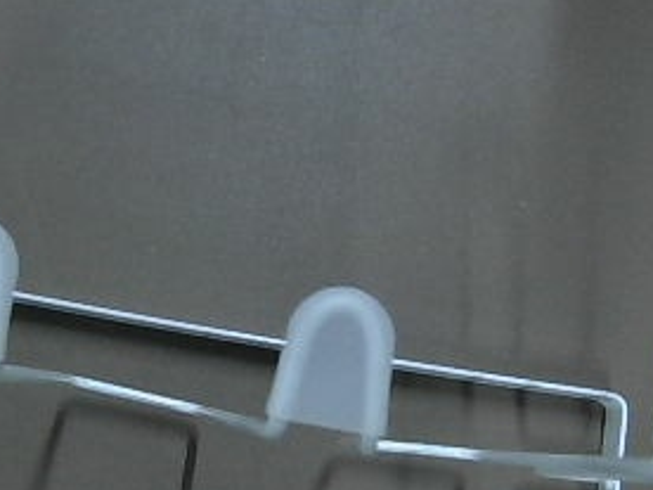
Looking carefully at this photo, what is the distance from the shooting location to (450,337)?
1.171 feet

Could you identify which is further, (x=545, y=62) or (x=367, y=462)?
(x=545, y=62)

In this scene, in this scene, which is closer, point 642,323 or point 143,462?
point 143,462

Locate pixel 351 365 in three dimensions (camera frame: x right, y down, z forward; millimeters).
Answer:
(4, 21, 193)

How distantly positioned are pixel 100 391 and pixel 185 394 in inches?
1.06

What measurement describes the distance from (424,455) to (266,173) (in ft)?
0.341

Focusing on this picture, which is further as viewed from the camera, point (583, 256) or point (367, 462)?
point (583, 256)

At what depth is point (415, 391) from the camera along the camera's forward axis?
13.83 inches

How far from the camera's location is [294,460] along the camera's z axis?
34.2 centimetres

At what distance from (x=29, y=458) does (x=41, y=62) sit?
13.0 centimetres

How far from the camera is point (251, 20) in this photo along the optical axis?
0.370m

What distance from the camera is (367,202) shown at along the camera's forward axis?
1.190 feet

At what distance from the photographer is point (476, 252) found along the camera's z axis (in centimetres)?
36.4

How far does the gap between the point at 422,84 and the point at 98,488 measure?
6.65 inches

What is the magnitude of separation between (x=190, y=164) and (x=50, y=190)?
46 millimetres

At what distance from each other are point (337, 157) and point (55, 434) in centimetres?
12.8

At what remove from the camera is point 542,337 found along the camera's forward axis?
36.1 centimetres

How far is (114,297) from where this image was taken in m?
0.345

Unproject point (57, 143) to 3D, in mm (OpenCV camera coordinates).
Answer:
(-87, -33, 354)

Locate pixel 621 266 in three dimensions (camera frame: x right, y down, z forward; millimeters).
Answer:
(94, 8, 369)

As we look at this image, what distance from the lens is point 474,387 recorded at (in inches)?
13.94
